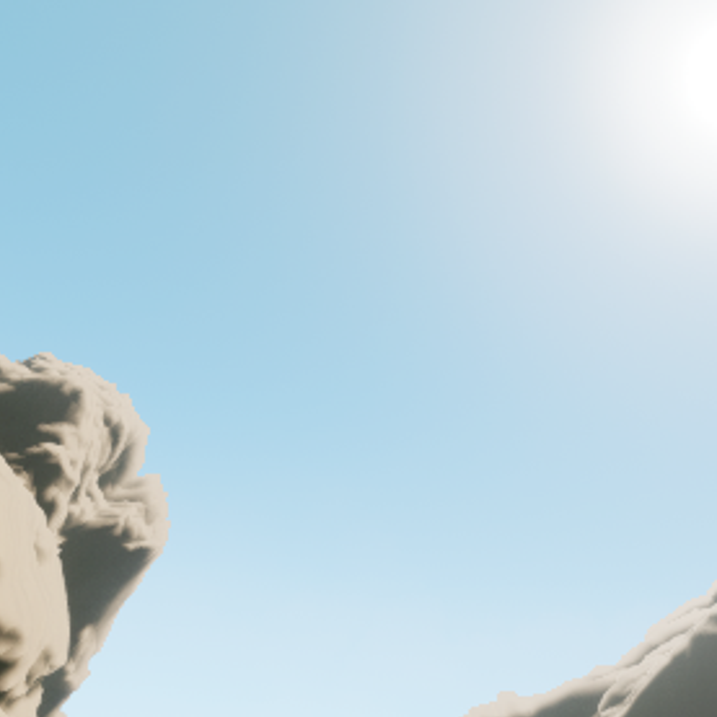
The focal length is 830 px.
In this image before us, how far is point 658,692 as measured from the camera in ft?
196

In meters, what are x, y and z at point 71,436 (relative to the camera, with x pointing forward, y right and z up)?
(54.16, -19.75, -5.51)

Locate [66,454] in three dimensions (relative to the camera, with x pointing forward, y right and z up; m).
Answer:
(52.41, -19.50, -6.54)

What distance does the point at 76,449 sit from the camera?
180 ft

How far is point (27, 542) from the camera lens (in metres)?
33.3

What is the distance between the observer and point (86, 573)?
59232mm

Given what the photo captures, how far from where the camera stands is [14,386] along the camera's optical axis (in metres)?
52.5

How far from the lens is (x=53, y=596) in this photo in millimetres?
33891

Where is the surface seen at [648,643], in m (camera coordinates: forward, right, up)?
(77.56, 26.16, -26.71)

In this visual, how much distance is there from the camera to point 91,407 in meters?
57.5

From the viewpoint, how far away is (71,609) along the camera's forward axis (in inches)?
2343

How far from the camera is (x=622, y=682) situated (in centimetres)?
6802

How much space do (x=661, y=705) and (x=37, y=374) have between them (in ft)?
163
